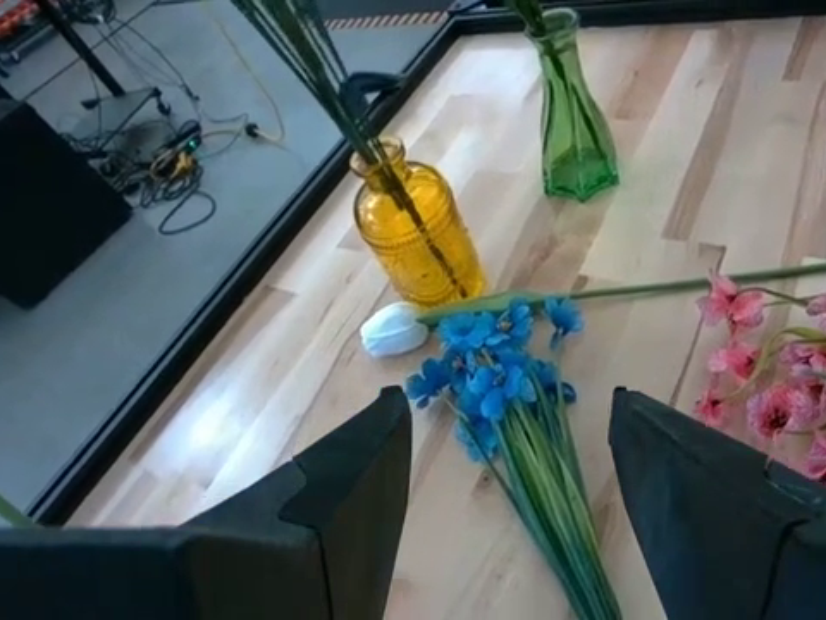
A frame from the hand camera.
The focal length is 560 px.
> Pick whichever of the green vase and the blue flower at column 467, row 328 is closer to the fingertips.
blue flower
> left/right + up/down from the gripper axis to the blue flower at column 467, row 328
0.8 cm to the left / 6.5 cm down
